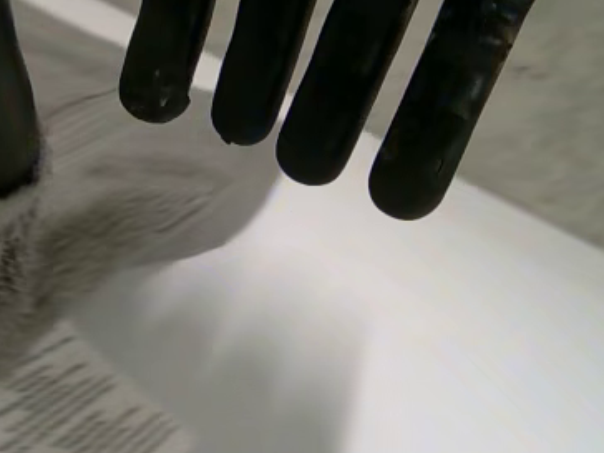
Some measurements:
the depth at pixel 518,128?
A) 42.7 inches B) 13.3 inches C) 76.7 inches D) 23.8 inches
D) 23.8 inches
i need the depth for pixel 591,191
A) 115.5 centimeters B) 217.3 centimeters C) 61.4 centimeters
C) 61.4 centimeters
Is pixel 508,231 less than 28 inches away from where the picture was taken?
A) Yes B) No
A) Yes
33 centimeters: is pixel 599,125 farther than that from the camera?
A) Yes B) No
A) Yes
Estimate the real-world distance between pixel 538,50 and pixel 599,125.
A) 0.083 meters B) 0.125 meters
A) 0.083 meters
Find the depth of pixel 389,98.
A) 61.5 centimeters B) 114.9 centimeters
A) 61.5 centimeters
